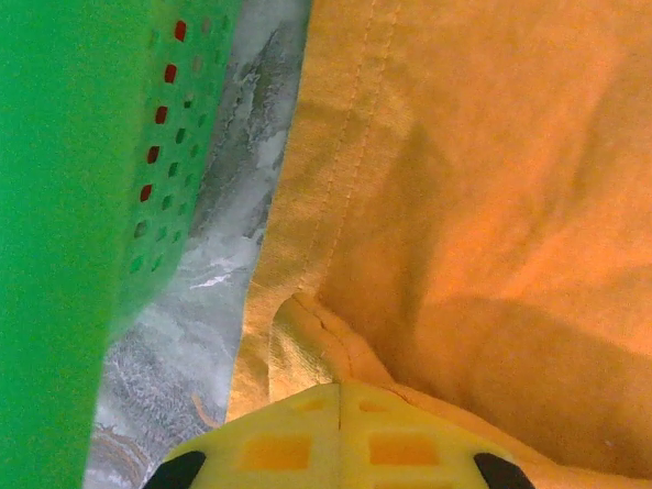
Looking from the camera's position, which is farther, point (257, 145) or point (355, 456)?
point (257, 145)

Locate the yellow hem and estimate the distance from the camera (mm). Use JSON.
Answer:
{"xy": [306, 345], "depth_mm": 108}

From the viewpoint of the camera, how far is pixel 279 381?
0.12 metres

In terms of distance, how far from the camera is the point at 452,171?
0.11 m

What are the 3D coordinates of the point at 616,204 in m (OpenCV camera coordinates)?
(0.073, -0.010, 0.106)

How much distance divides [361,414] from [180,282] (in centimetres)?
8.0

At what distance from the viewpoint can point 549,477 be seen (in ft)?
0.35

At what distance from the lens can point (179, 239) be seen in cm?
12.3

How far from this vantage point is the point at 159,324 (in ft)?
0.45

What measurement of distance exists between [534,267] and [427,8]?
72 mm

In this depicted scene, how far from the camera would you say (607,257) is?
0.359ft

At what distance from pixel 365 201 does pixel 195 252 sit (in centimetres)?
5.4

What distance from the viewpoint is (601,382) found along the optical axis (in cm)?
11.4

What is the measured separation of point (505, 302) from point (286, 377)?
62 mm

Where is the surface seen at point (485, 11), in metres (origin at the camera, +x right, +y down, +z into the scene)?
(0.039, -0.057, 0.103)

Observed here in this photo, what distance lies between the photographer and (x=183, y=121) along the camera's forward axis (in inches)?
3.88

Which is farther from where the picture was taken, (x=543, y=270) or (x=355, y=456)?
(x=543, y=270)
